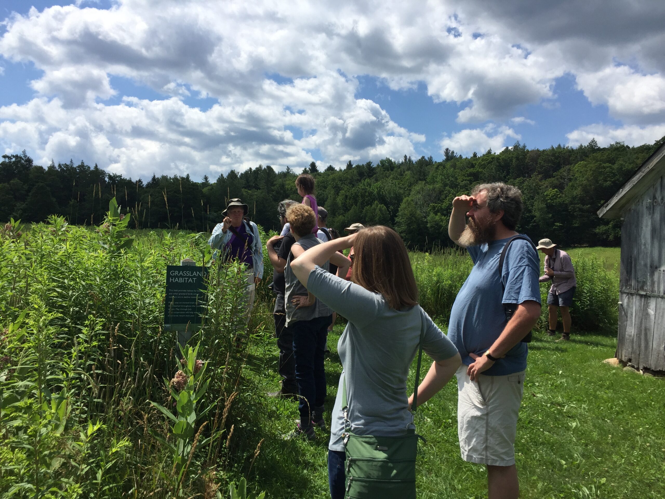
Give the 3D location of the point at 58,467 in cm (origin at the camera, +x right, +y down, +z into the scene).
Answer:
(-117, 93, 181)

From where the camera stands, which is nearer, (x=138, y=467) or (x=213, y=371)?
(x=138, y=467)

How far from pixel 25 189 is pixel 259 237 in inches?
415

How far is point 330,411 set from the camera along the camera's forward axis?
456cm

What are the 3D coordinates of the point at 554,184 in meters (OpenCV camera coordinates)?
(38.72, -11.34, 73.75)

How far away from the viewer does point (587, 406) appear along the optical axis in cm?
554

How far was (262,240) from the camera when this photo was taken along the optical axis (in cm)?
1144

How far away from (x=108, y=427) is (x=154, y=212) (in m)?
5.25

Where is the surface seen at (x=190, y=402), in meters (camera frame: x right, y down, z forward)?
(-0.71, 0.77, 2.13)

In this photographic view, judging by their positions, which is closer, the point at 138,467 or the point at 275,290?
the point at 138,467

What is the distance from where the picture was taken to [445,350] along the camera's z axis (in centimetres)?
212

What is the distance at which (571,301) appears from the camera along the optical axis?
11.1 metres

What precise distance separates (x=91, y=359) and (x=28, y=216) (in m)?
10.7

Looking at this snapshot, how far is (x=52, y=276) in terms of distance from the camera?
3.25m

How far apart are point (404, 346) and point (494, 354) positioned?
0.79 metres

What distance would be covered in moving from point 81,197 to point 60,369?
8298 mm

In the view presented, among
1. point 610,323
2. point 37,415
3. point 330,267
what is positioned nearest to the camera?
point 37,415

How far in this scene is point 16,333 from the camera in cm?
222

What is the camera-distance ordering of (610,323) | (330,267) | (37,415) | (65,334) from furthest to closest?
(610,323)
(330,267)
(65,334)
(37,415)

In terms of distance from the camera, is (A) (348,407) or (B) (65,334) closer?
(A) (348,407)

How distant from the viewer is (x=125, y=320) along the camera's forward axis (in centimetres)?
318

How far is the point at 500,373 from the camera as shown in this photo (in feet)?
8.30

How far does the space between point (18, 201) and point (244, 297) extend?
12.1m
